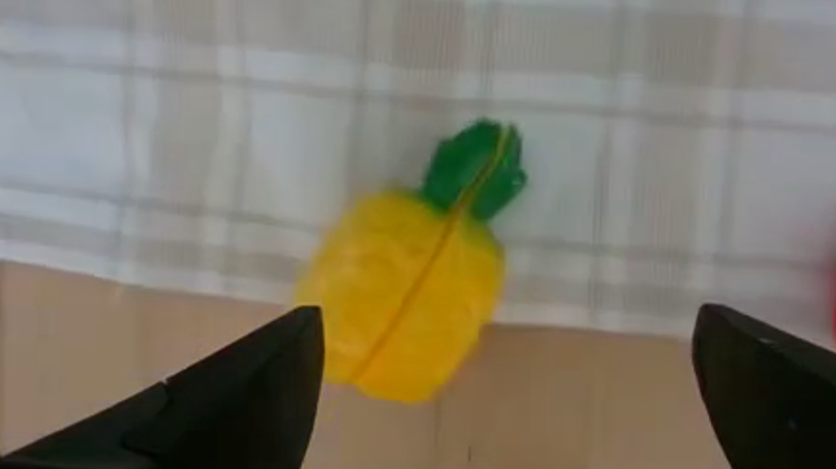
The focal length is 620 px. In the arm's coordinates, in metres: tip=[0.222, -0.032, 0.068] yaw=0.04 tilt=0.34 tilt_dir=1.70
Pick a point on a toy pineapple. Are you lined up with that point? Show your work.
Toy pineapple: pixel (404, 273)
Where the gripper would land: (486, 310)
Error right in the picture ≈ -0.019 m
Error up in the picture ≈ 0.009 m
Picture right, in the arm's axes = (cos(yaw), sin(yaw)) = (cos(0.04), sin(0.04)) = (0.999, 0.040)
Picture up, in the arm's axes = (-sin(yaw), cos(yaw)) = (-0.040, 0.999)
Move = error right * picture right + error up * picture up = -0.019 * (0.999, 0.040) + 0.009 * (-0.040, 0.999) = (-0.019, 0.008) m
Target = tip + move = (0.222, -0.032) + (-0.019, 0.008) = (0.203, -0.024) m
Distance to move = sqrt((-0.019)^2 + 0.008^2) = 0.021 m
Lined up (within 0.02 m)? 0.021 >= 0.02, so no
